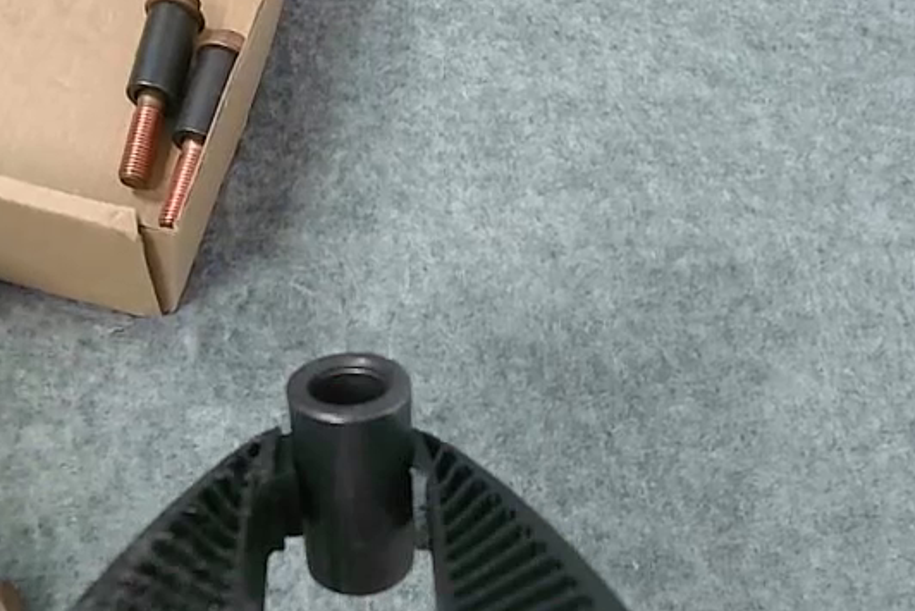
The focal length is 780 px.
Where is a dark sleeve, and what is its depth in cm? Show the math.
Pixel: (350, 530)
Edges: (346, 353), (363, 595)
Apparent size = √((363 − 346)² + (595 − 353)²) = 243 px
Real size ≈ 4.1 cm
Distance = focal length × real size / apparent size = 780 × 4.1 / 243 = 13.2 cm
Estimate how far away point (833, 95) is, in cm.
34.2
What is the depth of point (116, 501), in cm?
23.7
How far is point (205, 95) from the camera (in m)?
0.26
